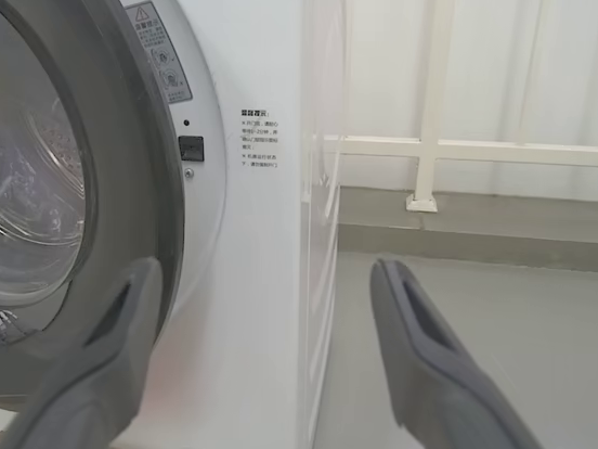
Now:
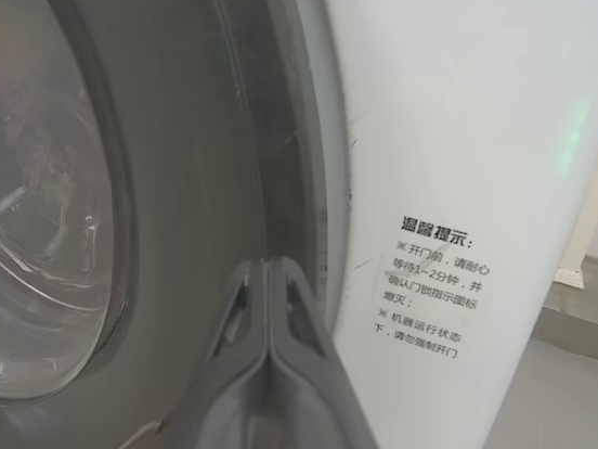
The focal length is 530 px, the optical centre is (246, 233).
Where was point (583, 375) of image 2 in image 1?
[445, 272]
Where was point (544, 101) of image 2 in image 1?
[248, 54]
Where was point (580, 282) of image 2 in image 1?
[433, 207]
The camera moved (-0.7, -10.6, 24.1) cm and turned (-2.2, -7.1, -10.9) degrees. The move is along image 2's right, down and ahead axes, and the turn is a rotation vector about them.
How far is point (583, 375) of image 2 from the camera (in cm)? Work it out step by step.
Same point in image 1: (445, 272)
Lens distortion: too large to triangulate
Estimated depth ≈ 90.5 cm
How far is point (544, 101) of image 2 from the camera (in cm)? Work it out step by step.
Same point in image 1: (248, 54)
Lens distortion: small
With the camera's turn undone = (248, 54) rotated by (2.2, 7.1, 10.9) degrees = (351, 39)
Disparity in x = 351 - 544 = -193 px
Pixels from centre = 351 - 246 = 105 px
Depth = (focal length · move right - pixels from centre · move ahead) / disparity = (530 · (-0.7) - 105 · 24.1) / (-193) = (-371 - 2530.5) / (-193) = -2901.5 / (-193) = 15.0 cm
